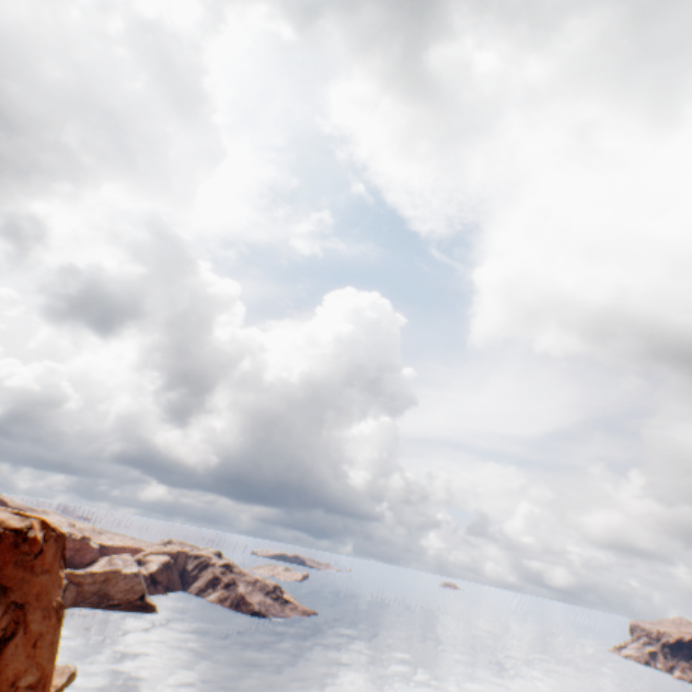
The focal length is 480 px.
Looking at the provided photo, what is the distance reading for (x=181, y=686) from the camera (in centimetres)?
7343

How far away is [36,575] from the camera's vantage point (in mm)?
46081

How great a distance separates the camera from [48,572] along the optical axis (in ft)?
157

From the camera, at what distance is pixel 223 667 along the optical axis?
85.4m

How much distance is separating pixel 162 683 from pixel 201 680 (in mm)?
6335

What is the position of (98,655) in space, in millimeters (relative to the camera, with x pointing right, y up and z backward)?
(-36688, -45651, -80034)

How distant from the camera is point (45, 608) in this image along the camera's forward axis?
47012 mm

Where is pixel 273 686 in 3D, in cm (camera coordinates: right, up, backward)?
(-1051, -5139, -8043)

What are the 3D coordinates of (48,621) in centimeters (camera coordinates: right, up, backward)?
(-2603, -2394, -4708)

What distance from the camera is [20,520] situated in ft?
151

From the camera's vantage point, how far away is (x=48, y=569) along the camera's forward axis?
1887 inches

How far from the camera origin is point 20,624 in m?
43.7

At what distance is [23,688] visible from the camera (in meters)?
43.0
